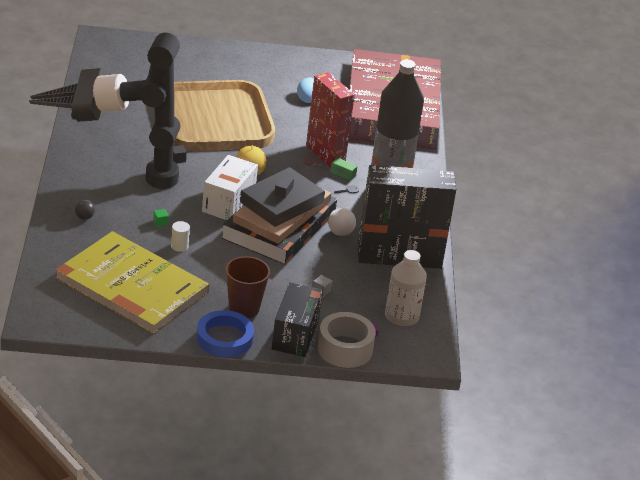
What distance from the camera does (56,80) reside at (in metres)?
5.102

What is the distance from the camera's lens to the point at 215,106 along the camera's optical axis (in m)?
3.926

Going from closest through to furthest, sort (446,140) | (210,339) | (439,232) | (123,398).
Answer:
(210,339) → (439,232) → (123,398) → (446,140)

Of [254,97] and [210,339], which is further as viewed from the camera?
[254,97]

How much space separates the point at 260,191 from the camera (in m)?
3.542

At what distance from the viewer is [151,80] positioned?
3525 millimetres

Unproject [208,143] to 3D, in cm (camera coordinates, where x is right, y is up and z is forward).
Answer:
(-23.7, 20.5, 378.0)

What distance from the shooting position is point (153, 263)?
135.08 inches

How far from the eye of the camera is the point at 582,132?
5.168 metres

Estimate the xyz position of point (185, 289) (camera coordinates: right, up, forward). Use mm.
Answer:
(-256, -94, 3378)

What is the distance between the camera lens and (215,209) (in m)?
3.597

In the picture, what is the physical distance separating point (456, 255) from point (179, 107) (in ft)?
3.406

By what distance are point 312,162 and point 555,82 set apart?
69.79 inches

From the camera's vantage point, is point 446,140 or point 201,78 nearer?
point 201,78

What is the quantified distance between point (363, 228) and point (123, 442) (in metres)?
0.849

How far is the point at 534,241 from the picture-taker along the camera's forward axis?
471.7cm

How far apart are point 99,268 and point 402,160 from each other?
679 mm

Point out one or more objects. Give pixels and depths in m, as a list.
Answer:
- cylinder (180, 236): 3.481 m
- box (406, 215): 3.463 m
